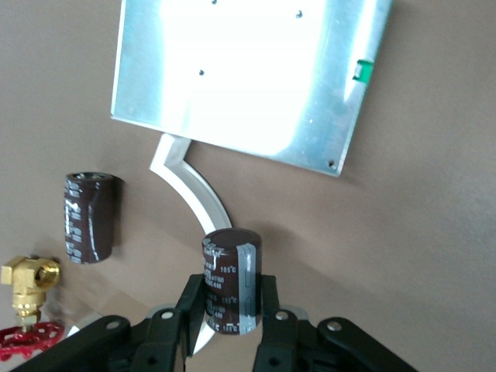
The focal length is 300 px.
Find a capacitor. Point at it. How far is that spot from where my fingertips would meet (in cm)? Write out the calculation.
Where the fingertips would meet: pixel (231, 302), depth ≈ 16.4 cm
Capacitor: pixel (231, 249), depth ≈ 13.9 cm
Ahead = object depth - fingertip depth = 13.9 - 16.4 = -2.5 cm
Right of the fingertips ≈ 0.1 cm
Down from the fingertips ≈ -3.4 cm
Total distance = sqrt(ahead^2 + right^2 + down^2) = sqrt((-2.5)^2 + 0.1^2 + (-3.4)^2) = 4.2 cm
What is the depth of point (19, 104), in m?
0.230
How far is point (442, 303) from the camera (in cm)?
18.0
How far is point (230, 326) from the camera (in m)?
0.146
